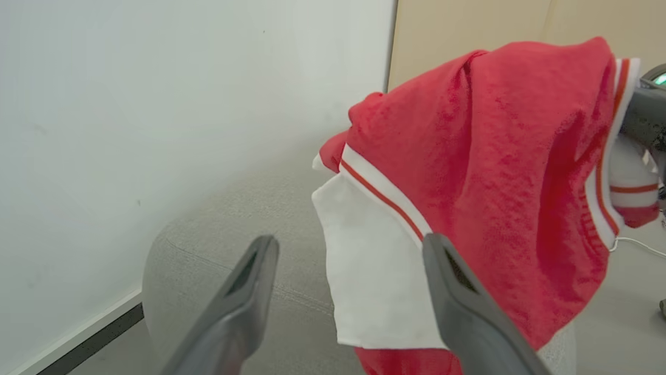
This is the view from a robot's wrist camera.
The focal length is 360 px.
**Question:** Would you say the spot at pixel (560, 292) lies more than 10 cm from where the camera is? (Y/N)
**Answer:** Y

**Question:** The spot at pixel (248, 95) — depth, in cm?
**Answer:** ~90.9 cm

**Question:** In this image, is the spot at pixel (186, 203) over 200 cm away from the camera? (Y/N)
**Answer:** N

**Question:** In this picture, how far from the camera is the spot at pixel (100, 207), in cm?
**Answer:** ~63.3 cm

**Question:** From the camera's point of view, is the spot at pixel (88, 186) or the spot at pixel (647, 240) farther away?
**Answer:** the spot at pixel (647, 240)

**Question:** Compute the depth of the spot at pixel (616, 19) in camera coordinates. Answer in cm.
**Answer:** ~114.4 cm

